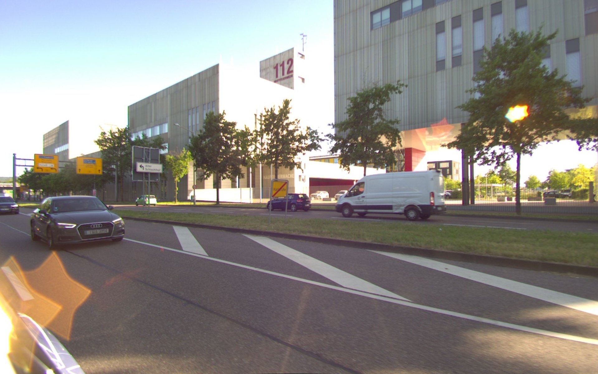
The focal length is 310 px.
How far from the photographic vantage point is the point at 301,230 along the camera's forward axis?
9.49m

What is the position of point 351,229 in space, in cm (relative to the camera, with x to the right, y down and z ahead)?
(176, 131, 962)

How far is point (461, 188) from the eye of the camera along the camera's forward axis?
1389cm

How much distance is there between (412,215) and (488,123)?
7273mm

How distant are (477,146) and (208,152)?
27759mm

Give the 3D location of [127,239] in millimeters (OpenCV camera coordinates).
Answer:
(-5348, 1671, 9974)

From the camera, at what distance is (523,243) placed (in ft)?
21.0

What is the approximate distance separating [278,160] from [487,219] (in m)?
18.9

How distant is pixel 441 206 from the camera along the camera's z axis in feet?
48.3

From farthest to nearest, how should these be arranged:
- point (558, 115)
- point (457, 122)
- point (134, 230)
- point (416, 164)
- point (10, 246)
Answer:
1. point (416, 164)
2. point (457, 122)
3. point (558, 115)
4. point (134, 230)
5. point (10, 246)

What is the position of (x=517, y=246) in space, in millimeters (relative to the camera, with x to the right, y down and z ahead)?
(4321, 1146, 6026)

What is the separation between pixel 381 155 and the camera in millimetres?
23781

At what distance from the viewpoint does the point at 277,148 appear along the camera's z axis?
1197 inches

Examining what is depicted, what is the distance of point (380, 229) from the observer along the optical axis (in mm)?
9764

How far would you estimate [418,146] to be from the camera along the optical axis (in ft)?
129

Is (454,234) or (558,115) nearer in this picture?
(454,234)

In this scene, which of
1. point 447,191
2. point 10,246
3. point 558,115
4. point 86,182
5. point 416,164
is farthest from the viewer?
point 86,182

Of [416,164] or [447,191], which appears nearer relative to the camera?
[447,191]

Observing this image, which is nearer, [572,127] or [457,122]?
[572,127]

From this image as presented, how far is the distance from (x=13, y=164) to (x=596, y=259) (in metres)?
65.5

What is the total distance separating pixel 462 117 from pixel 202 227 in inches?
939

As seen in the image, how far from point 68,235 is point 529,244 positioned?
1154cm

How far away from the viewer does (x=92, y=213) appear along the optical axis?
9.66 m
